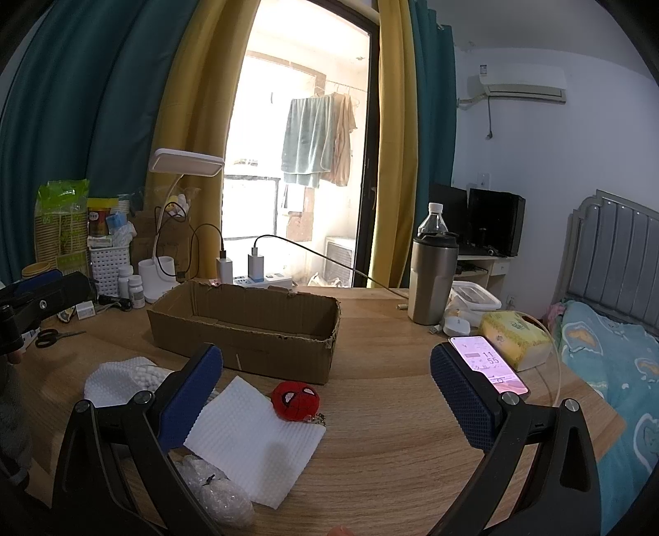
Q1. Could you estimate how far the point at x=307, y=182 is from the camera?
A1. 1.82 meters

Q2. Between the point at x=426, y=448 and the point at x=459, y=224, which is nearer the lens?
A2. the point at x=426, y=448

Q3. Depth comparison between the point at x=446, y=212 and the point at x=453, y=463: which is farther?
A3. the point at x=446, y=212

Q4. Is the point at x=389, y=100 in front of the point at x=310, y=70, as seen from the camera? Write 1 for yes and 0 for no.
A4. 1

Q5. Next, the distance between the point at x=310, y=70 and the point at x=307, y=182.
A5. 0.99 meters

